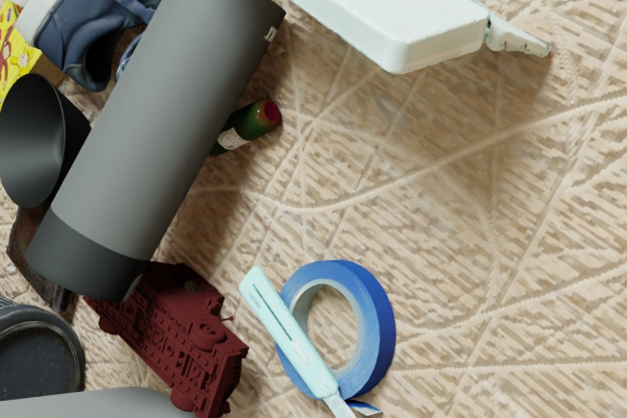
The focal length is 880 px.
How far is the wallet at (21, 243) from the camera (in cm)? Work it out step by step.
Endpoints: (31, 208), (62, 315)
True size ≈ 10.7 cm
Apparent size = sqrt((62 - 31)^2 + (315 - 208)^2) = 111 px
Depth = focal length * true size / apparent size = 880 * 10.7 / 111 = 84.8 cm
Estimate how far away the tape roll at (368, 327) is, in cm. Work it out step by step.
Endpoints: (351, 261), (351, 408)
True size ≈ 9.7 cm
Apparent size = 408 - 261 = 147 px
Depth = focal length * true size / apparent size = 880 * 9.7 / 147 = 58.1 cm
